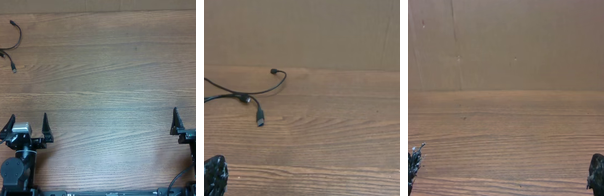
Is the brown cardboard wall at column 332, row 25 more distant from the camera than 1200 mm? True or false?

False

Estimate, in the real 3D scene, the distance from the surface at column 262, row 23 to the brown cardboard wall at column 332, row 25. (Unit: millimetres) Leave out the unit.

197

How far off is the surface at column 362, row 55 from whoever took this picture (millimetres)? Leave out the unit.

582

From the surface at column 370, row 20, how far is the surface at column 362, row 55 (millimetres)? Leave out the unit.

101

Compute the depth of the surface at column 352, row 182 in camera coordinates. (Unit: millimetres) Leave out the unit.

271

